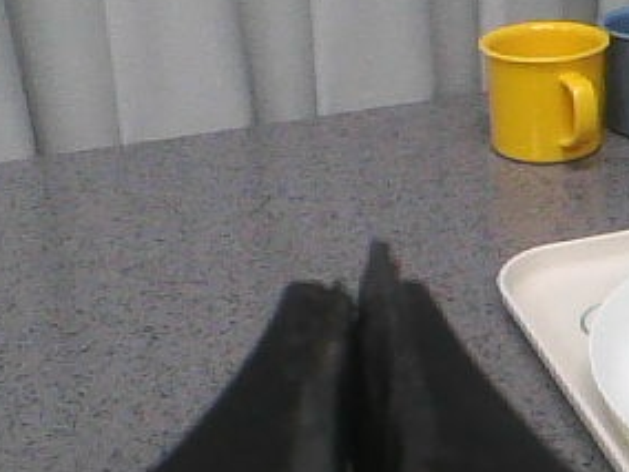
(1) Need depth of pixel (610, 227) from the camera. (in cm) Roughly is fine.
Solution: 57 centimetres
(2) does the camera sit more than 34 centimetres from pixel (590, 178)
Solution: yep
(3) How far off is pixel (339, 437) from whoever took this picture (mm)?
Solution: 85 millimetres
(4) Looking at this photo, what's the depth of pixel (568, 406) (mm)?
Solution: 437 millimetres
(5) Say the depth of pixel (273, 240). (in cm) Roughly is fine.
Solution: 60 centimetres
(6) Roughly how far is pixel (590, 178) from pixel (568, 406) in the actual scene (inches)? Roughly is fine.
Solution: 9 inches
